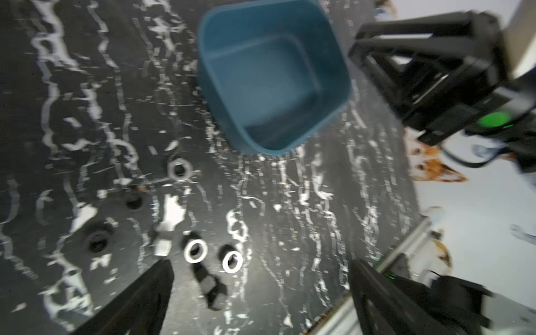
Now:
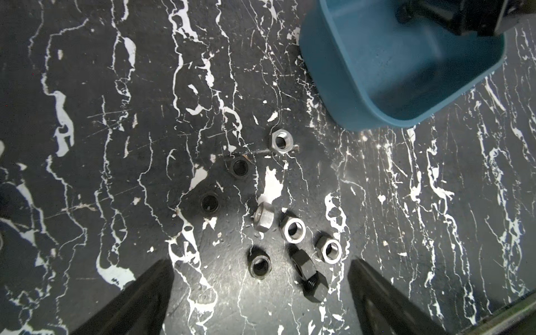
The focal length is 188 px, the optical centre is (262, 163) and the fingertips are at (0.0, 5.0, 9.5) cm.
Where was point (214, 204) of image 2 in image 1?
[103, 242]
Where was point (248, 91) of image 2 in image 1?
[143, 121]
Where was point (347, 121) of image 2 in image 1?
[240, 148]
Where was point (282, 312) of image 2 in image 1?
[187, 328]
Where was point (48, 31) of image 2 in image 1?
out of view
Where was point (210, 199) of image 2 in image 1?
[98, 238]
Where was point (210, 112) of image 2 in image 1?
[97, 146]
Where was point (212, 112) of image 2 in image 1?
[99, 146]
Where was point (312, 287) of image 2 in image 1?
[214, 298]
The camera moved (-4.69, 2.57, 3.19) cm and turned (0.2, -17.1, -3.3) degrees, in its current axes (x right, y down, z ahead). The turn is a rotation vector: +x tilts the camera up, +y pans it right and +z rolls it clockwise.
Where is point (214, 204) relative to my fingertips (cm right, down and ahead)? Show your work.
Same point in image 1: (103, 242)
Lens distortion: small
Without the rotation = (103, 242) rotated by (-0.2, 17.1, 3.3) degrees = (178, 223)
Parallax in x = 178 - 214 = -36 px
Pixels from centre = 178 - 262 = -84 px
Depth = (focal length * move right - pixels from centre * move ahead) / parallax = (188 * (-4.69) - (-84) * 3.19) / (-36) = (-881.72 - (-267.96)) / (-36) = -613.76 / (-36) = 17.0 cm
Right of the camera: about -4.4 cm
Down from the camera: about 3.5 cm
From the fingertips = (right, down, depth) - fingertips = (-4.4, 3.5, 17.0) - (0.0, 5.0, 9.5) = (-4.4, -1.5, 7.5) cm
Is that point where the fingertips would close? no
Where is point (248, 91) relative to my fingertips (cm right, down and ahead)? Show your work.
Same point in image 1: (143, 121)
Lens distortion: small
Without the rotation = (143, 121) rotated by (-0.2, 17.1, 3.3) degrees = (213, 122)
Parallax in x = 213 - 248 = -35 px
Pixels from centre = 213 - 262 = -49 px
Depth = (focal length * move right - pixels from centre * move ahead) / parallax = (188 * (-4.69) - (-49) * 3.19) / (-35) = (-881.72 - (-156.31)) / (-35) = -725.41 / (-35) = 20.7 cm
Right of the camera: about -1.5 cm
Down from the camera: about -7.5 cm
From the fingertips = (right, down, depth) - fingertips = (-1.5, -7.5, 20.7) - (0.0, 5.0, 9.5) = (-1.5, -12.5, 11.2) cm
Is that point where the fingertips would close? no
